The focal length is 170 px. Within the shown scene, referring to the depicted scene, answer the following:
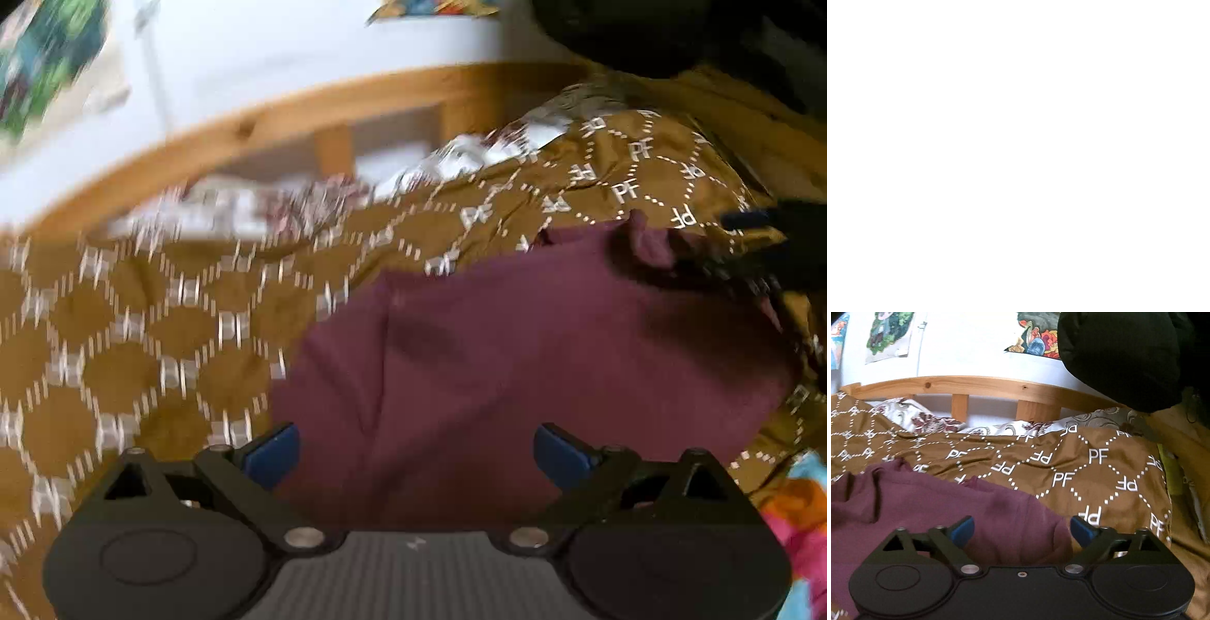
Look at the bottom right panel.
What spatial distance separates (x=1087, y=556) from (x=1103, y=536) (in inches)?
0.92

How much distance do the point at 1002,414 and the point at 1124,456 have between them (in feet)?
1.198

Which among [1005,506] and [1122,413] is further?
[1122,413]

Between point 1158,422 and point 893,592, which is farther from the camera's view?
point 1158,422

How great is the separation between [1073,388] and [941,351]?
44.4 centimetres

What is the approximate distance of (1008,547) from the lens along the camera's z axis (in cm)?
19.4

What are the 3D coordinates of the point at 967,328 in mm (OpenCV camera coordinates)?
(-172, -458, 391)

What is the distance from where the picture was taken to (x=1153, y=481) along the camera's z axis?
0.680 feet

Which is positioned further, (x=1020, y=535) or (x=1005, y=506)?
(x=1005, y=506)

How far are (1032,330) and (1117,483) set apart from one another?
0.490 meters

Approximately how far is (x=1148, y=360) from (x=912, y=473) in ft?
1.318

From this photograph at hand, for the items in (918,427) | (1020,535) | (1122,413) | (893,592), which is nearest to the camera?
(893,592)

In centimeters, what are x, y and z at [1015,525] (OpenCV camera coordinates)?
(-0.8, 6.1, 21.2)

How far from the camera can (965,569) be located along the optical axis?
5.5 centimetres

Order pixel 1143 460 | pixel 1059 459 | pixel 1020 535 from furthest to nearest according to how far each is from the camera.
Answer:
pixel 1059 459 → pixel 1143 460 → pixel 1020 535

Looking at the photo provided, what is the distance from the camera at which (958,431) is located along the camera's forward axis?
0.442m

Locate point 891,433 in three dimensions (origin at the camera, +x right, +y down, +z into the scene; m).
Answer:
(-0.349, -0.111, 0.365)

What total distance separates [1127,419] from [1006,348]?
1.297 ft

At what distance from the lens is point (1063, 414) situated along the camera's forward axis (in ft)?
1.541

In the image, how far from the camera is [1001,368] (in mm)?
462

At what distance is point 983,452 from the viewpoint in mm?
314

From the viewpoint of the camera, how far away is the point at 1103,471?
25.3cm

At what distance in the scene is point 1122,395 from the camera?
0.235 meters
